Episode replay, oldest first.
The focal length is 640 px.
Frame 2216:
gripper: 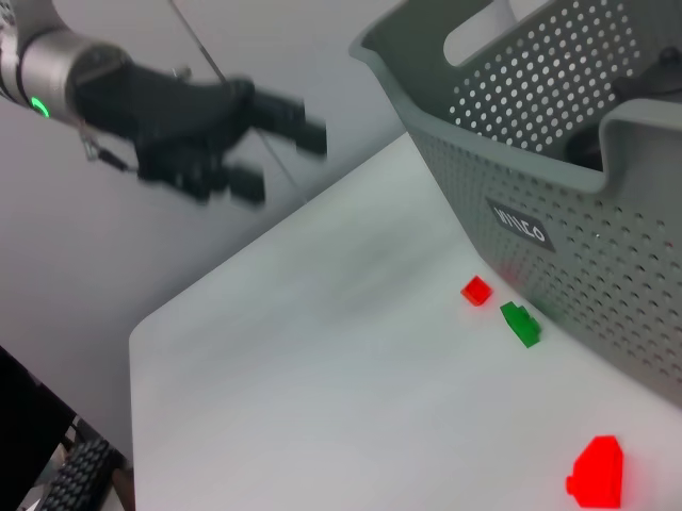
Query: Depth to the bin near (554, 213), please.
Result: 11.4 inches.
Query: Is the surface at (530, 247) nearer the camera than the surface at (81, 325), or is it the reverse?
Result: The surface at (530, 247).
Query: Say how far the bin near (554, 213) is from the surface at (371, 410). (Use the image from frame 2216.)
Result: 8.6 inches.
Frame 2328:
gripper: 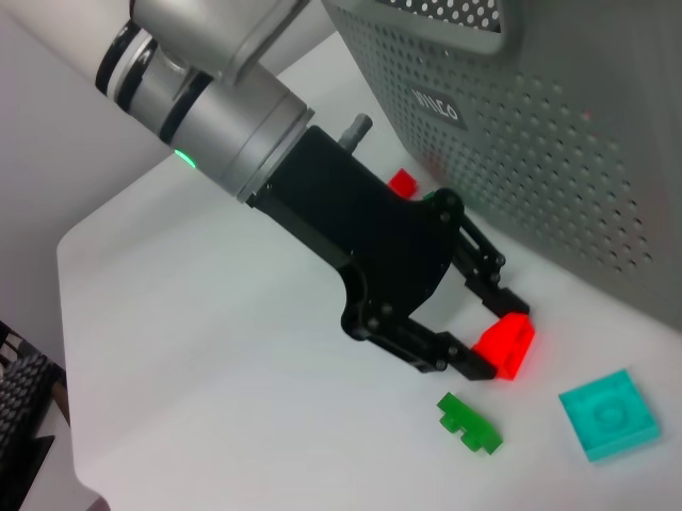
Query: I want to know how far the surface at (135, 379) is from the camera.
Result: 19.4 inches.
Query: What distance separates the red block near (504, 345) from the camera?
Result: 12.8 inches.
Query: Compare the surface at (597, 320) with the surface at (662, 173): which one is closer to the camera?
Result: The surface at (662, 173).
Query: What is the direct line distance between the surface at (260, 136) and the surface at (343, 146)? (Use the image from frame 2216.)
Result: 4.1 inches.
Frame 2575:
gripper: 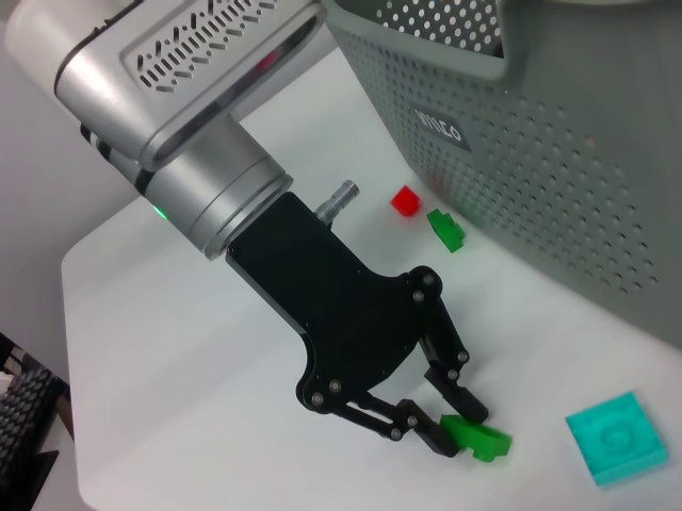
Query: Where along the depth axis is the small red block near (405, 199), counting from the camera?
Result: 18.6 inches.
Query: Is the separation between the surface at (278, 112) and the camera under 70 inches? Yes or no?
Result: Yes.
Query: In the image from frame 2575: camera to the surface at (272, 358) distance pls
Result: 17.5 inches.
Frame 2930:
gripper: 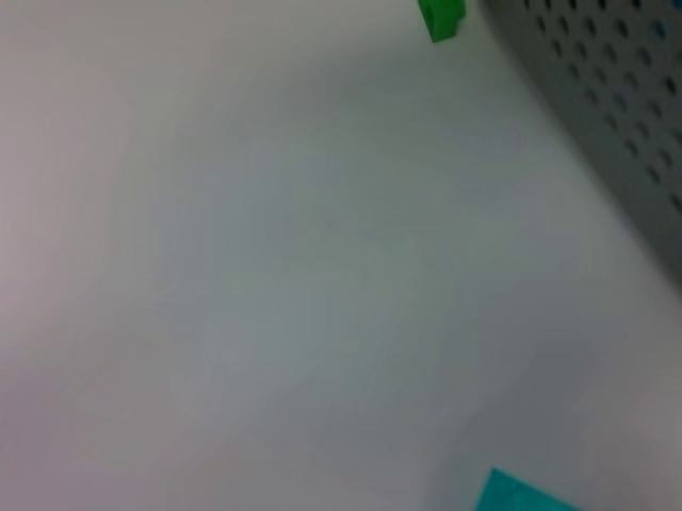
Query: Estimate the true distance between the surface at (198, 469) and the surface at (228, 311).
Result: 2.1 inches.
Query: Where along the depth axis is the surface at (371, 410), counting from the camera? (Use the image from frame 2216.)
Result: 17.7 inches.
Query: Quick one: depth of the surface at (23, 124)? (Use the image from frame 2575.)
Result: 27.9 inches.
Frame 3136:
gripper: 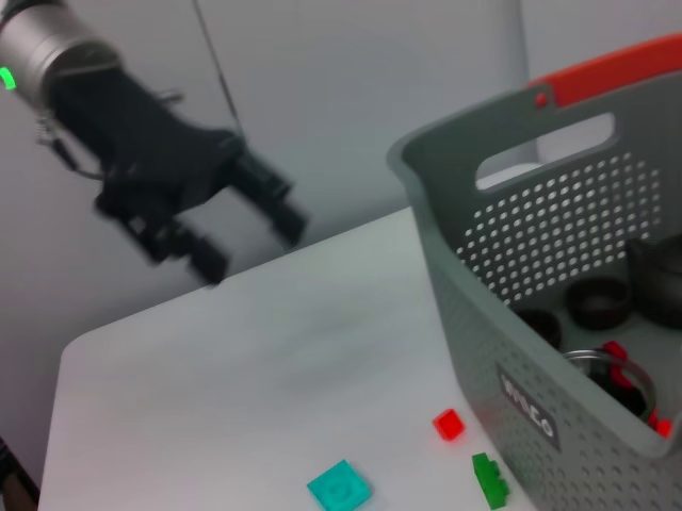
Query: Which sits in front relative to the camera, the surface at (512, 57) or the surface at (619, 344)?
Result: The surface at (619, 344).
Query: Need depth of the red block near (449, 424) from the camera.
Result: 17.9 inches.
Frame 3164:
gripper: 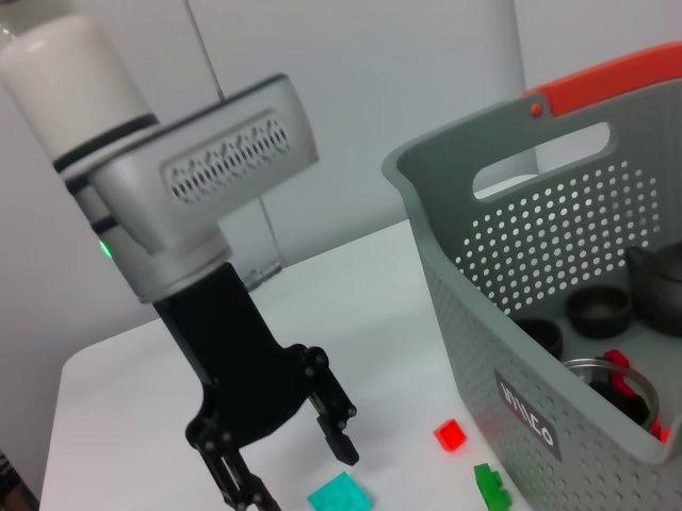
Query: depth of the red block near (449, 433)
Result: 17.7 inches.
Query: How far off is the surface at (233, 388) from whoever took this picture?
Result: 13.5 inches.
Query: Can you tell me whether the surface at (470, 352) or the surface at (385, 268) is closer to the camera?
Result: The surface at (470, 352).
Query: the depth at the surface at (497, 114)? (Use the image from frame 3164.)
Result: 17.3 inches.
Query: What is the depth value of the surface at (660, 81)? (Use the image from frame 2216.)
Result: 19.0 inches.
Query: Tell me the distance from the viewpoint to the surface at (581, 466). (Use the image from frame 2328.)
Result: 11.1 inches.
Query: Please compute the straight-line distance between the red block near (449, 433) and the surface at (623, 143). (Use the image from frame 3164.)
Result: 9.6 inches.
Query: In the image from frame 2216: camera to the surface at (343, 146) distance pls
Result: 31.7 inches.
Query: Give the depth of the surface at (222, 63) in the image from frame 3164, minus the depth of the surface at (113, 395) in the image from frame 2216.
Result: -7.0 inches.
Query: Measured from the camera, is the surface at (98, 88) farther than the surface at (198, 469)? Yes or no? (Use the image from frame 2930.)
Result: Yes.
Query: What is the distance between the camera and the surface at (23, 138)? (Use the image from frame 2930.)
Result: 10.3 inches.
